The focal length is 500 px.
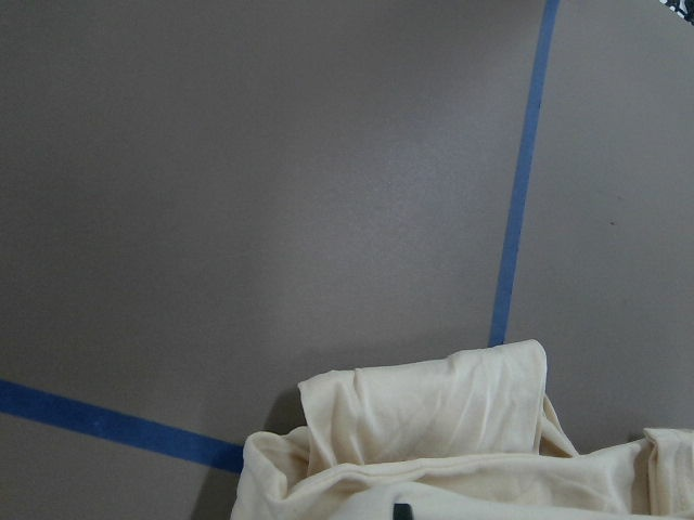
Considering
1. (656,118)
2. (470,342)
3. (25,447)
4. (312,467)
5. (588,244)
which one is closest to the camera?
(25,447)

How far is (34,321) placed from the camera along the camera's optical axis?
18.0 cm

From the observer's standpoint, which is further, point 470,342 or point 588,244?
point 588,244

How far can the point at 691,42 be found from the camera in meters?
0.402

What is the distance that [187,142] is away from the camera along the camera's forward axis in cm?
21.8

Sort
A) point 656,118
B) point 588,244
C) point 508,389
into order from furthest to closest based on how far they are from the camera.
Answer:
point 656,118 > point 588,244 > point 508,389

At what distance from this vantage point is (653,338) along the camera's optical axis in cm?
31.1

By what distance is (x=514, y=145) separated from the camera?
0.978ft

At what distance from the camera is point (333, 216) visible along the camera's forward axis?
0.239 m

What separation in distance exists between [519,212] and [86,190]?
0.220m

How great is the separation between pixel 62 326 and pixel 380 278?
0.134m

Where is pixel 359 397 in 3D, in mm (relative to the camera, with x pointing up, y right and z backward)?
(-54, 5, -203)

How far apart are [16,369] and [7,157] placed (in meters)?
0.079

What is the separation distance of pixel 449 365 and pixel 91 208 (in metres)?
0.162

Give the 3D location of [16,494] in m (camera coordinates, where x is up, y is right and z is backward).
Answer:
(-0.076, -0.109, -0.165)

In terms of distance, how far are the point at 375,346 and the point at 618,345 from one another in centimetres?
16.1

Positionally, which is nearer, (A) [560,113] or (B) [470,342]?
(B) [470,342]

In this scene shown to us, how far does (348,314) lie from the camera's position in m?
0.231

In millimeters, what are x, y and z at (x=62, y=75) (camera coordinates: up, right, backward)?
(76, -115, -203)

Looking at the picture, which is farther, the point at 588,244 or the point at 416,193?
the point at 588,244

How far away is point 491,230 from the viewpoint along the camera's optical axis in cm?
27.7

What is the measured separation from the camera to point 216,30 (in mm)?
235

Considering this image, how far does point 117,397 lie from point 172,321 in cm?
3.4
